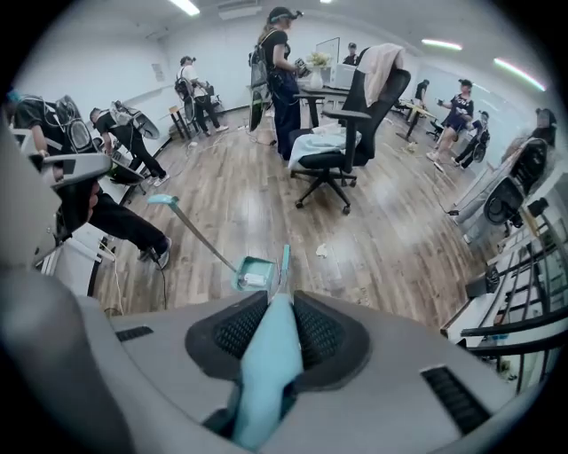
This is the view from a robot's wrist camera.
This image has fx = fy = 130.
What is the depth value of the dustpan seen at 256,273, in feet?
2.8 ft

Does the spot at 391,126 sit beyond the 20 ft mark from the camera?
no

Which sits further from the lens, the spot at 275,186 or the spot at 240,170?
the spot at 240,170

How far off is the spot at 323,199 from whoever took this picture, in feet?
3.8 ft

